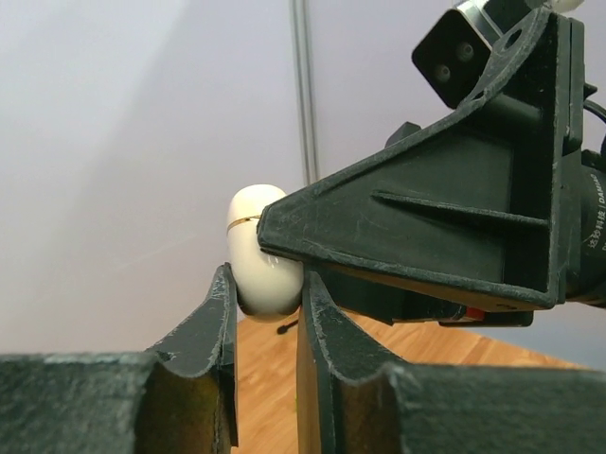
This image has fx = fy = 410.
Input: Please tell me whether the surface at (x=418, y=226) or the surface at (x=591, y=128) is farther from the camera.
Output: The surface at (x=591, y=128)
Input: Could you tell me how far apart the surface at (x=515, y=318) and the surface at (x=322, y=52) really are? Give it in m.
Output: Approximately 0.849 meters
Input: Find the distance between the surface at (x=50, y=46) and the camera. Give it in m.
Output: Approximately 0.540 meters
Input: please estimate depth for the surface at (x=589, y=239)
Give it in m.
Output: Approximately 0.156 meters
Input: How far is the surface at (x=36, y=310) located from the surface at (x=591, y=128)? Give it in m.
Output: Approximately 0.879 meters
Input: Give me the depth of the surface at (x=322, y=52). Give it in m.
Output: Approximately 0.893 meters
Input: Which of the surface at (x=36, y=310) and the surface at (x=515, y=318) is at the front, depth-wise?
Output: The surface at (x=515, y=318)
